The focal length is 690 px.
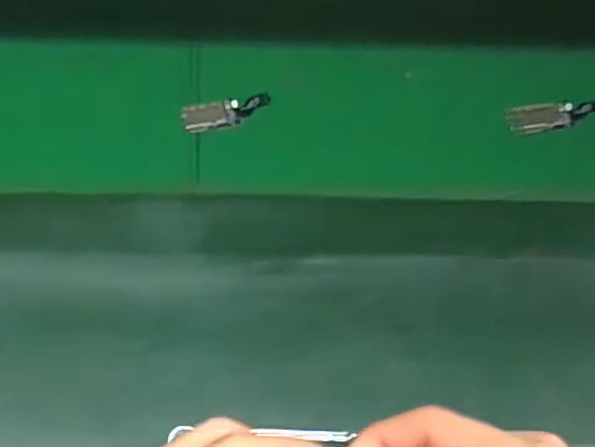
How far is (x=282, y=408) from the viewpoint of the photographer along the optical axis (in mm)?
393

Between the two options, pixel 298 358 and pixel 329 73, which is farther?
pixel 329 73

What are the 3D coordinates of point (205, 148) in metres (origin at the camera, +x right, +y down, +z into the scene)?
(-0.064, -0.049, 0.472)

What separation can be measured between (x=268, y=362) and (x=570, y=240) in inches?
7.87

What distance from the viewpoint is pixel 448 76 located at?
52.6 cm

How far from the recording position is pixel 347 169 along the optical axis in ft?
1.568

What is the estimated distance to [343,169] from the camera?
0.478 meters

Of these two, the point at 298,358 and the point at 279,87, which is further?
the point at 279,87

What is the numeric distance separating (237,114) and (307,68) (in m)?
0.062

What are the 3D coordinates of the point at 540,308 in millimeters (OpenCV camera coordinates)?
(146, 54, 436)

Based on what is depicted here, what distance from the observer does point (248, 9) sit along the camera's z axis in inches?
24.97

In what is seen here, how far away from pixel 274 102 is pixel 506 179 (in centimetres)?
16.1

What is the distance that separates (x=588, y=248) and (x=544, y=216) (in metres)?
0.033

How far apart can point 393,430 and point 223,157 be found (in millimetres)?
249

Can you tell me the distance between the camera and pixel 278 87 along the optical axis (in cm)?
50.1

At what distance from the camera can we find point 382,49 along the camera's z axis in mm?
535

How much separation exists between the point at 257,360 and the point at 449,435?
15.5 cm

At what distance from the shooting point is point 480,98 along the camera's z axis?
51.8 cm

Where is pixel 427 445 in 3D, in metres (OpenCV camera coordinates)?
(0.052, 0.090, 0.273)

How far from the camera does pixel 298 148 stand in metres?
0.483
